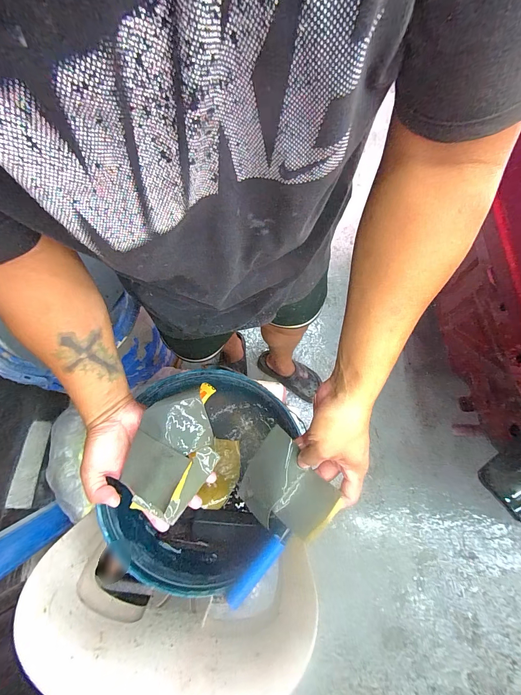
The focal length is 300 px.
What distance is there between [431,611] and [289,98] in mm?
1497

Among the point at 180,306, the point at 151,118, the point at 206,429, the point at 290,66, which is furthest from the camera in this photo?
the point at 180,306

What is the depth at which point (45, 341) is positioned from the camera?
34.2 centimetres

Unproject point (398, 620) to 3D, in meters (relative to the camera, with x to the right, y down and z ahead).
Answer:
(0.478, 0.947, 1.049)

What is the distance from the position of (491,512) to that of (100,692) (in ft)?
4.417

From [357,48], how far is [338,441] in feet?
1.005

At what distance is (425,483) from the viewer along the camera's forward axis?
3.871ft

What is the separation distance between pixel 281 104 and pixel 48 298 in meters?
0.292

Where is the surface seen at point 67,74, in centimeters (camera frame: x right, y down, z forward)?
(-9.5, -13.5, 15.0)

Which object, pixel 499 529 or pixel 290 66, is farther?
pixel 499 529

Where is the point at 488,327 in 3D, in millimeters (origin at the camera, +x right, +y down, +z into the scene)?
(606, -54, 805)

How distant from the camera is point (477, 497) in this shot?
114.5 cm

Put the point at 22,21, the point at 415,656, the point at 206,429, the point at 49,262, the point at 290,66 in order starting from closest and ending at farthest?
1. the point at 22,21
2. the point at 290,66
3. the point at 49,262
4. the point at 206,429
5. the point at 415,656

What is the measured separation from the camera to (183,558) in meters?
0.487

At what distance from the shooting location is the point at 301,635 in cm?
38.5

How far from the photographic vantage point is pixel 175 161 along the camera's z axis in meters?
0.212

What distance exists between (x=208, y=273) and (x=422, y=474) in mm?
1236

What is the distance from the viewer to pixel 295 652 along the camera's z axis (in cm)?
36.6

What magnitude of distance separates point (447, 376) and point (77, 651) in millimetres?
1327

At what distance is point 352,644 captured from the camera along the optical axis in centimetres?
104.4

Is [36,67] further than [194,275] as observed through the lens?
No

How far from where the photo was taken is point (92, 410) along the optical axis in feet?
1.293
